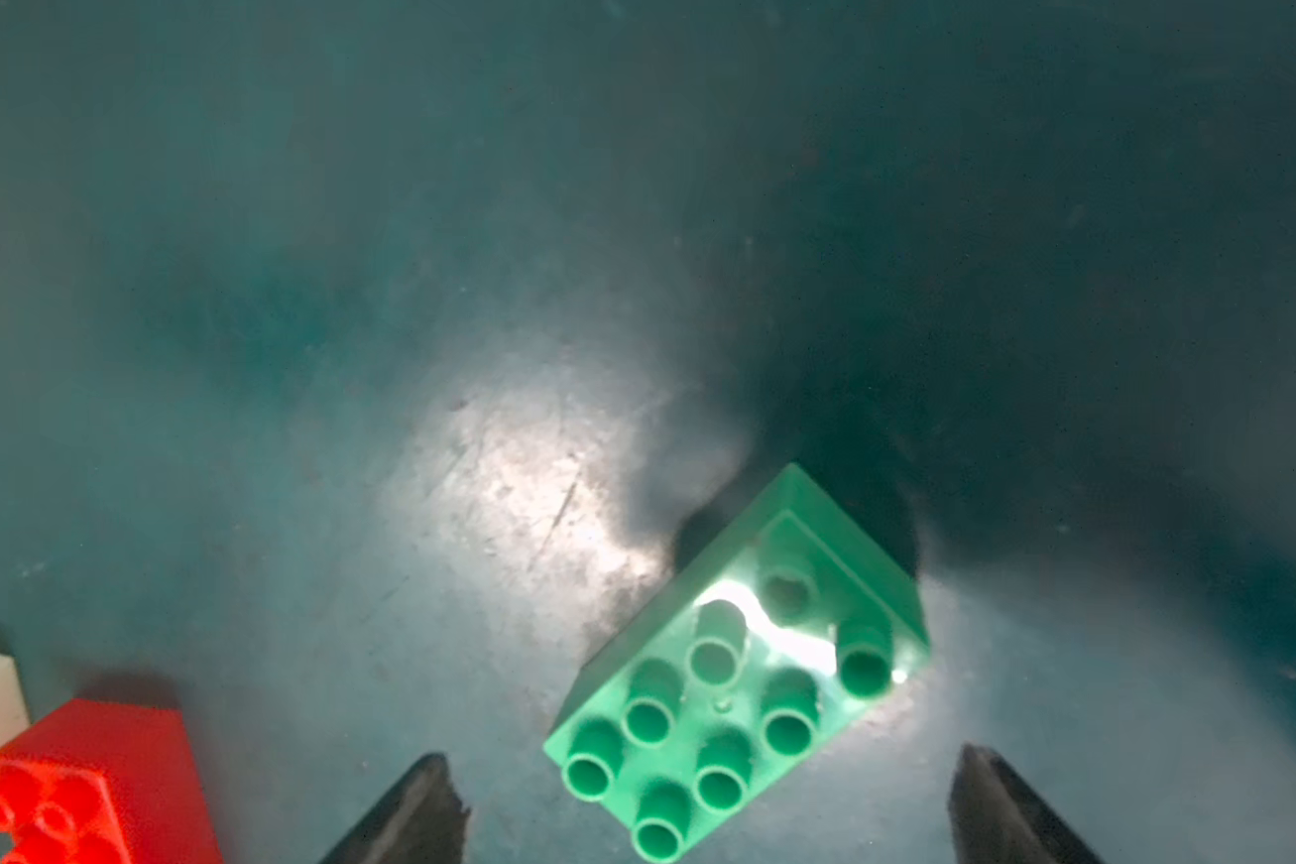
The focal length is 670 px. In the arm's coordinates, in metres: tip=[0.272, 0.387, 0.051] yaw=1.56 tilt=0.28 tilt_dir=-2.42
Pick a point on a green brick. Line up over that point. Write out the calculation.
Green brick: at (776, 639)
Going straight down, the gripper lands at: (707, 723)
Offset right in the image ≈ 0.011 m
Offset up in the image ≈ 0.016 m
Image right, in the arm's axes = (cos(yaw), sin(yaw)) = (cos(1.56), sin(1.56)) = (0.011, 1.000)
Image up, in the arm's axes = (-sin(yaw), cos(yaw)) = (-1.000, 0.011)
Move = offset right × image right + offset up × image up = 0.011 × (0.011, 1.000) + 0.016 × (-1.000, 0.011) = (-0.016, 0.011) m
New position = tip + move = (0.272, 0.387) + (-0.016, 0.011) = (0.256, 0.398) m
Distance to move = √((-0.016)² + 0.011²) = 0.019 m
Already lined up (within 0.02 m)? 0.019 < 0.02, so yes
